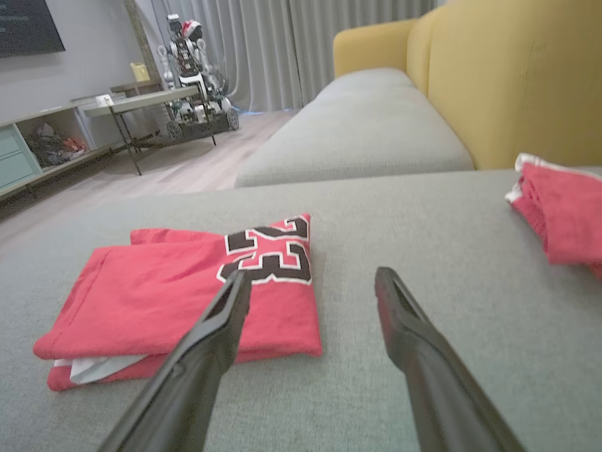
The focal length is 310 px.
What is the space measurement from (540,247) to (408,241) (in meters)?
0.111

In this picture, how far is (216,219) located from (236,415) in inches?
10.54

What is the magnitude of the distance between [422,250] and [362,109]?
2.609 feet

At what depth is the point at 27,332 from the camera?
297 mm

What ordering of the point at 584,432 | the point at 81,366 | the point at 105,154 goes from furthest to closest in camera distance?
the point at 105,154
the point at 81,366
the point at 584,432

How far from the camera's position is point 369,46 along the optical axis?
237.7 centimetres

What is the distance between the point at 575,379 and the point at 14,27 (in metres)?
3.126

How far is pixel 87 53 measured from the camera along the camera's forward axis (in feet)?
8.556

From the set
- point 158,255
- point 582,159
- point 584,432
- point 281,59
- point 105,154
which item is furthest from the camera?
point 281,59

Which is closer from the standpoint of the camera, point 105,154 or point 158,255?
point 158,255

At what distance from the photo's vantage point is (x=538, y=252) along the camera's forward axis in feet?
0.860

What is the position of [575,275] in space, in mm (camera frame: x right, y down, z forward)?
(214, 39, 234)

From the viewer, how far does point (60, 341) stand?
0.739 feet

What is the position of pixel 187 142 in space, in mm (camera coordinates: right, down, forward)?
(-952, -701, 2631)

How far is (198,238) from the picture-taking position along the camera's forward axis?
12.69 inches

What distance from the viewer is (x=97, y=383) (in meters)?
0.234

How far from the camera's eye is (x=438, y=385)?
0.224 feet

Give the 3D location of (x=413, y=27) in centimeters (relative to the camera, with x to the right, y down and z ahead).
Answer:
(78.0, -137.4, 211.4)

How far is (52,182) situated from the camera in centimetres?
237.9

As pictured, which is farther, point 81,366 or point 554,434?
point 81,366

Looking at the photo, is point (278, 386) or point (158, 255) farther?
point (158, 255)

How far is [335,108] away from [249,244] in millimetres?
914

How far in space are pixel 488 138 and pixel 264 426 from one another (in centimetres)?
61.5
